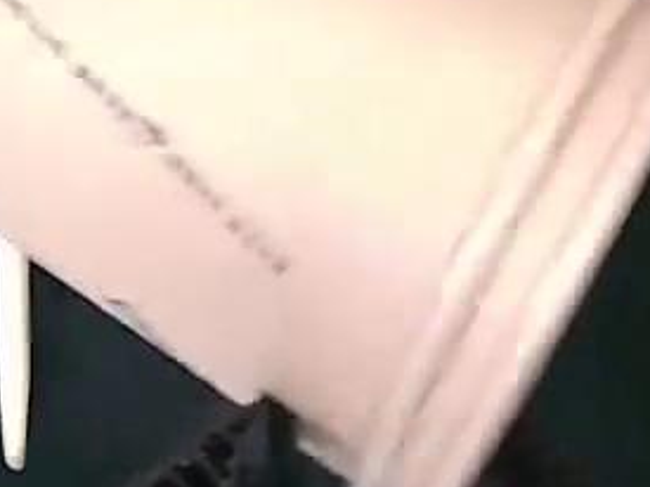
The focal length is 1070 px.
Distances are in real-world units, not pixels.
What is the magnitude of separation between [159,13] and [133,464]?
12.6cm

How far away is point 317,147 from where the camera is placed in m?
0.123

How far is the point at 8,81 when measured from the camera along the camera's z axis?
5.52 inches

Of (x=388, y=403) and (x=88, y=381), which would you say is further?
(x=88, y=381)

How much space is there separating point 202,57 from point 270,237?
2.3cm

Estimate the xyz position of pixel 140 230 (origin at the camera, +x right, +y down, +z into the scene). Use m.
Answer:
(-0.023, -0.002, 0.138)

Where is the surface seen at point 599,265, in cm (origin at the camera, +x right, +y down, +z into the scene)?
(4.7, 0.4, 18.0)

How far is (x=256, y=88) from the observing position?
0.126 metres

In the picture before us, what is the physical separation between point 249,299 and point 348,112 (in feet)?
0.089

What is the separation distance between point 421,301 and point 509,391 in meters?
0.014

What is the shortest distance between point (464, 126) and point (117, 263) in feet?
0.172

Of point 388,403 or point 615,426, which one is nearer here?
point 388,403

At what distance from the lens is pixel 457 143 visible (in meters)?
0.117

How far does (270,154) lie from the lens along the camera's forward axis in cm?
12.6

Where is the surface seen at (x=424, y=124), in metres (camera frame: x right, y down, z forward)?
(0.011, -0.013, 0.118)

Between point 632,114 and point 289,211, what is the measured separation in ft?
0.132

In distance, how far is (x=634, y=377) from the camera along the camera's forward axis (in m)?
0.189

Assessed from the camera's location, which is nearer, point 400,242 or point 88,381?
point 400,242

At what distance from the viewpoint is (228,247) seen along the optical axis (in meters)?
0.132

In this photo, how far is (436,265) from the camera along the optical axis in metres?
0.117

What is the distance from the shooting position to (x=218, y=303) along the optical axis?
136 mm
